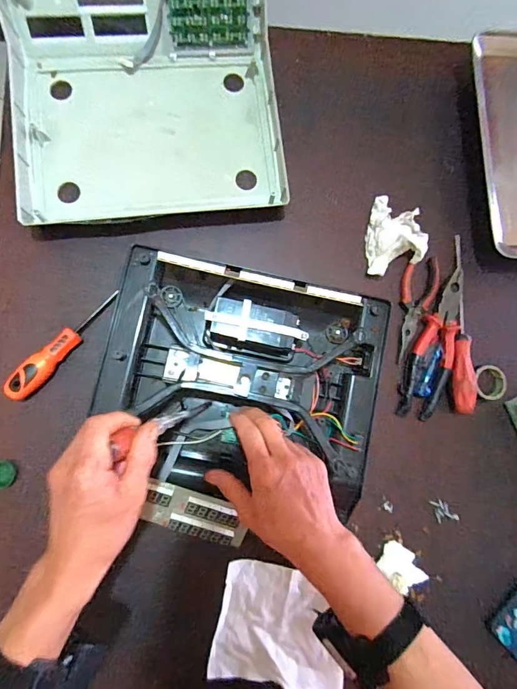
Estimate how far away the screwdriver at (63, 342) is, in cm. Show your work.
Edge pixels: (117, 290), (8, 399)
Actual size parallel to the image plane ≈ 19.2 cm
Size in the image = √((117 - 8)² + (399 - 290)²) = 154 px
Focal length ≈ 410 px
Depth = focal length × actual size / size in the image = 410 × 19.2 / 154 = 51.1 cm
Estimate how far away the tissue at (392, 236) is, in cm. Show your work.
Edge pixels: (382, 195), (382, 276)
Actual size parallel to the image plane ≈ 11.2 cm
Size in the image = 276 - 195 = 81 px
Depth = focal length × actual size / size in the image = 410 × 11.2 / 81 = 56.7 cm
